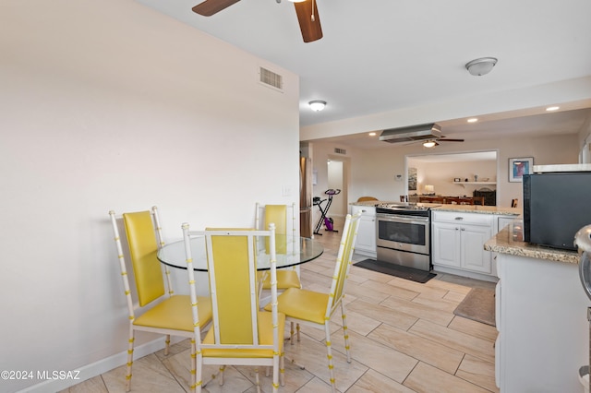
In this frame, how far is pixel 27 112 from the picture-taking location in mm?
1527

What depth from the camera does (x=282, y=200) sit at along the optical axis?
3045 millimetres

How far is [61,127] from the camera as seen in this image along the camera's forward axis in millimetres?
1636

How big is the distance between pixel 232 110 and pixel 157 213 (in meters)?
1.14

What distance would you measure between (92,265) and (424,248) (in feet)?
12.7

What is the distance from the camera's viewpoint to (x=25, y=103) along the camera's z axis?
1.52 metres

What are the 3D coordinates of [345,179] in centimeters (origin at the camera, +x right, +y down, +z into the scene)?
(170, -58, 922)

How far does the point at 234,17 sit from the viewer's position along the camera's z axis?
2.10 meters

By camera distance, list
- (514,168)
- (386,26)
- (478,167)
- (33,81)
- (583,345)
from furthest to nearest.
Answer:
(478,167) → (514,168) → (386,26) → (33,81) → (583,345)

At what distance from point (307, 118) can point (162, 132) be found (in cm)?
334

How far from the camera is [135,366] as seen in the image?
1.87 meters

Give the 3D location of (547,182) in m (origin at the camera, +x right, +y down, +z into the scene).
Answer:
(1.28, -0.07, 1.38)

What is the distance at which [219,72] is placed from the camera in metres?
2.43

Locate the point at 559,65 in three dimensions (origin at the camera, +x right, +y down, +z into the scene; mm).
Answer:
(2674, -1325, 2762)

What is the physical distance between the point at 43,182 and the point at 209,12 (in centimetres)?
139

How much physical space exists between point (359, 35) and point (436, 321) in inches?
104

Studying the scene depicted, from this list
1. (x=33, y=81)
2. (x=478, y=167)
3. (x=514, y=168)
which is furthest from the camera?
(x=478, y=167)

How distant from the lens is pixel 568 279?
1.32 metres

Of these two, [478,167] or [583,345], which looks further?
[478,167]

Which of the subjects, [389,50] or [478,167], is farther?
[478,167]

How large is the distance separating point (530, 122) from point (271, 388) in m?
6.15

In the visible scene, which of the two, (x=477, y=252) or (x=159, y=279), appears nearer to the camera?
(x=159, y=279)

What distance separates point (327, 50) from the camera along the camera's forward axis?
2.54 meters
